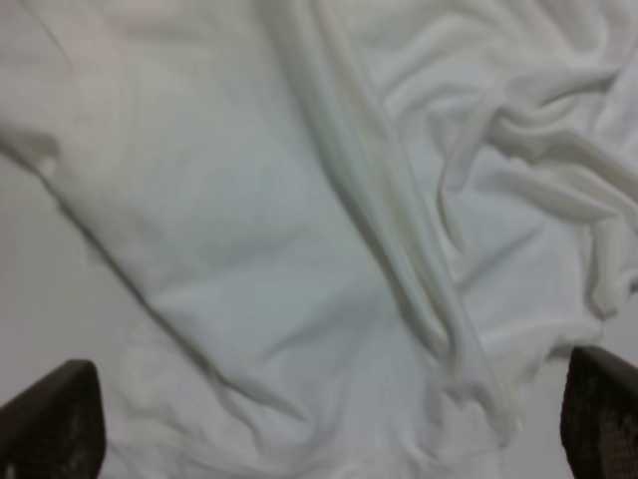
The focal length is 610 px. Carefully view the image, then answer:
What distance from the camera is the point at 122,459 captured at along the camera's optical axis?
30.3 cm

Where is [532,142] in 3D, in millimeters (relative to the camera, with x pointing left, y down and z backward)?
(-127, -59, -368)

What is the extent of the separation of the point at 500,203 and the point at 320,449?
174mm

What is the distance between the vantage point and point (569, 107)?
0.376 m

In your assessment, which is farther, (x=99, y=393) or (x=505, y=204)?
(x=505, y=204)

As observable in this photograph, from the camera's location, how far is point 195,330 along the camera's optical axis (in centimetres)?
31.7

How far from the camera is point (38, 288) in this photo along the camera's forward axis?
1.005 ft

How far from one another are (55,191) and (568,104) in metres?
0.300

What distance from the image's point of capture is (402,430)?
0.333 m

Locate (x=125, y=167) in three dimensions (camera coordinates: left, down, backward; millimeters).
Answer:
(103, -38, -319)

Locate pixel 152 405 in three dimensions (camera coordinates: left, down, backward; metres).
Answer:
(0.086, 0.084, -0.309)

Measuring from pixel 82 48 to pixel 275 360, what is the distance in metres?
0.194

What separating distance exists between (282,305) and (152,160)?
0.340ft

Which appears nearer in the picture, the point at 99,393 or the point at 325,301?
the point at 99,393

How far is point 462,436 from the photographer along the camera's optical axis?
34.0 cm

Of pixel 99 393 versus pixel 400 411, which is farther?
pixel 400 411

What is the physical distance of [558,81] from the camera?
1.232 ft

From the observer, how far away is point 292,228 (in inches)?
13.03

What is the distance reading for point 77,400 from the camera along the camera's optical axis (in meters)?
0.110

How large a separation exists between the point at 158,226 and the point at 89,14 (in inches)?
4.68

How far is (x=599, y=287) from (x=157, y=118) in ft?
0.899
